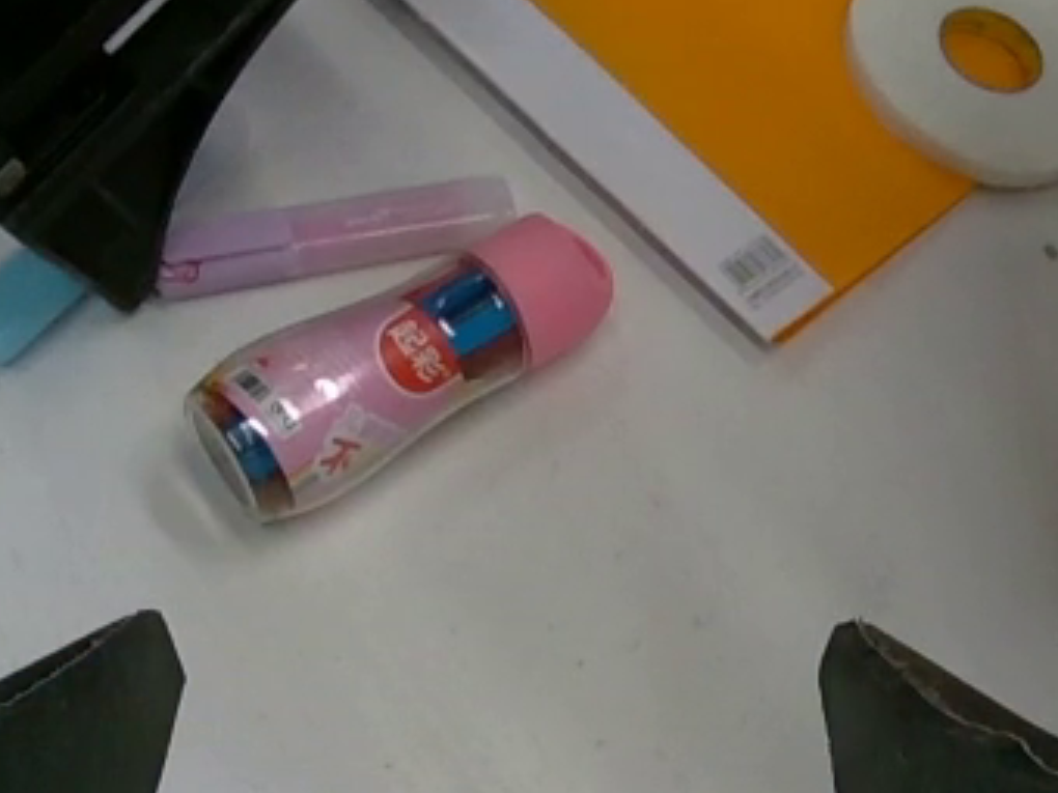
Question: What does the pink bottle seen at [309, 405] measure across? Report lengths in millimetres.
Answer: ~40 millimetres.

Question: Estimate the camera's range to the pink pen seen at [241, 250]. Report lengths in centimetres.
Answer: ~38.1 centimetres.

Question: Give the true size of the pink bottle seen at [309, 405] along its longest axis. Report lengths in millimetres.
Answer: ~126 millimetres.

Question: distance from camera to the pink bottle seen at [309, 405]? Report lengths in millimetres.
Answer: ~329 millimetres.

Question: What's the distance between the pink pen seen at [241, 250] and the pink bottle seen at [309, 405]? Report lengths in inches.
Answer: ~3.2 inches.

